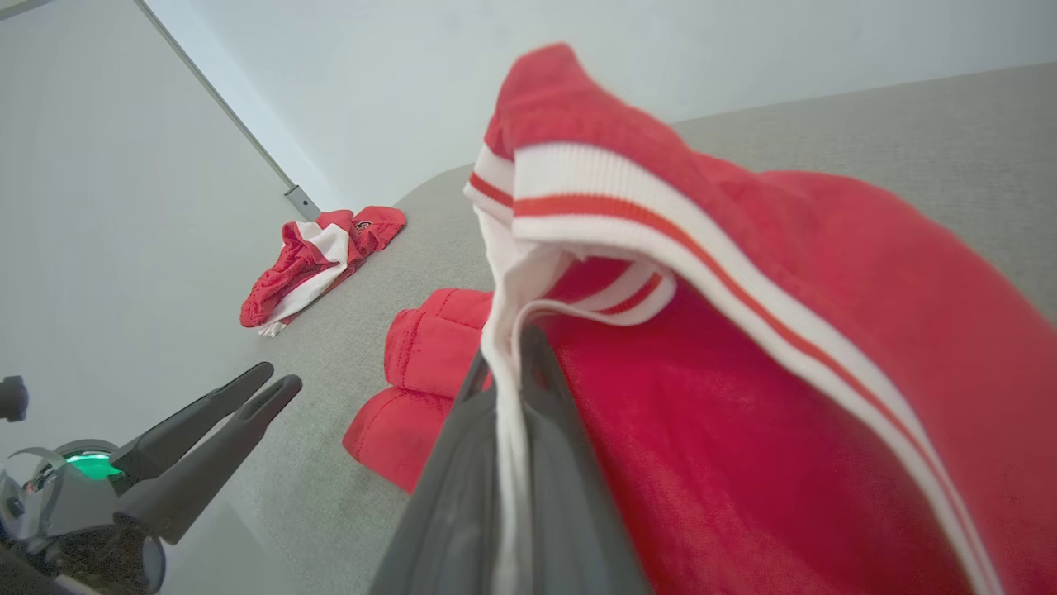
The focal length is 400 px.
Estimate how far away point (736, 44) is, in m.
0.436
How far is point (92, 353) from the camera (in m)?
0.753
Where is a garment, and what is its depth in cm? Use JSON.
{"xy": [328, 245], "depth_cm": 43.7}
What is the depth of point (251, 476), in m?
0.315
